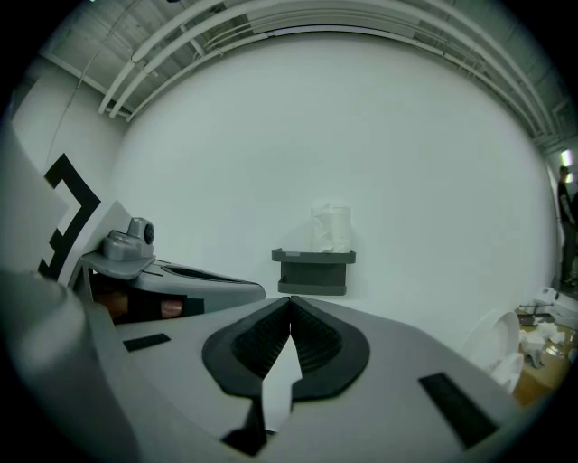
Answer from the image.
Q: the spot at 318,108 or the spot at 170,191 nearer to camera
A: the spot at 318,108
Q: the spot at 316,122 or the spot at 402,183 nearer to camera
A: the spot at 402,183
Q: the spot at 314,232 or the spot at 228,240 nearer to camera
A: the spot at 314,232
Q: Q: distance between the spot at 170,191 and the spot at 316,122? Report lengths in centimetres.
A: approx. 62.0 centimeters
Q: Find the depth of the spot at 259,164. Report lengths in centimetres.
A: approx. 38.4 centimeters
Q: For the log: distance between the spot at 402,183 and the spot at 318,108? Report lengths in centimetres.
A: approx. 36.3 centimeters
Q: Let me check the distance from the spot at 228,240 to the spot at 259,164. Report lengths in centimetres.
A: approx. 25.1 centimeters
